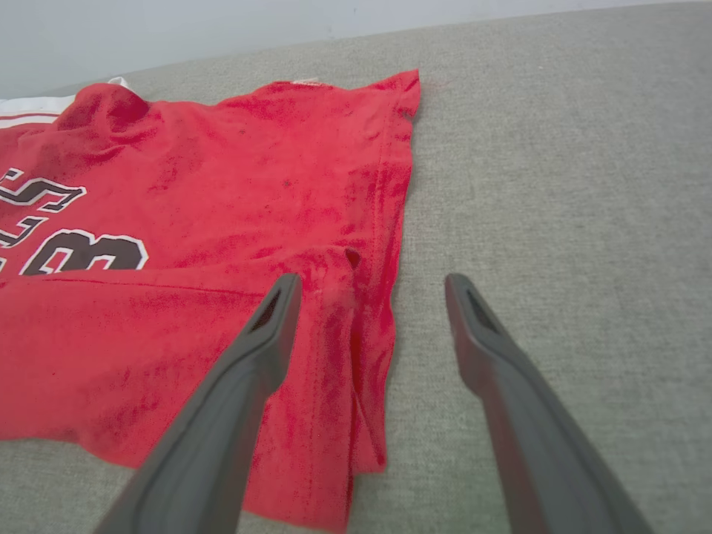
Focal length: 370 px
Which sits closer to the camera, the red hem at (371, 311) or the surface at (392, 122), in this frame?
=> red hem at (371, 311)
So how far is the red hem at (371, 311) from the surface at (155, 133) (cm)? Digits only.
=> 21.2
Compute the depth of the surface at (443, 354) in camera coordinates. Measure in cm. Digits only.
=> 14.1
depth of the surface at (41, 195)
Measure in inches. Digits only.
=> 9.5
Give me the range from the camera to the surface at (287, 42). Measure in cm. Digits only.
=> 50.1
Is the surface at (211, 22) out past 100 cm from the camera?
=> No
